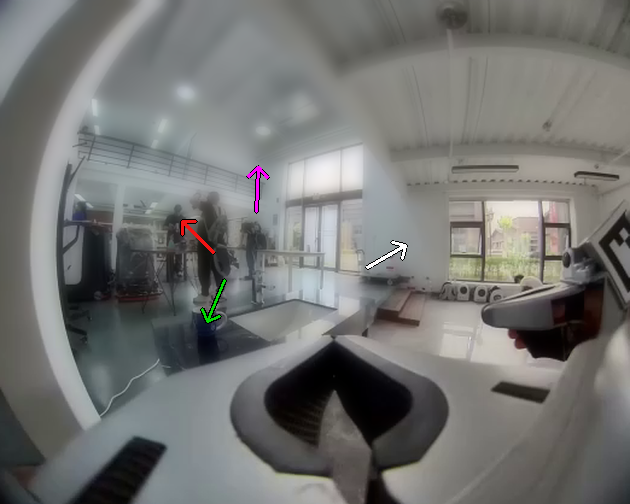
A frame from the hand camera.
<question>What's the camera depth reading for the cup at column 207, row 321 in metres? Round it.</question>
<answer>0.5 m.</answer>
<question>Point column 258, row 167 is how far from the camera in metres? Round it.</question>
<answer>5.7 m.</answer>
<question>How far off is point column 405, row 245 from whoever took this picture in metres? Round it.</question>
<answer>4.0 m.</answer>
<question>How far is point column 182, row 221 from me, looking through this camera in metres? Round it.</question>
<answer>3.2 m.</answer>
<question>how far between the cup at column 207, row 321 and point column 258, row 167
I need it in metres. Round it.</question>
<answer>6.2 m.</answer>
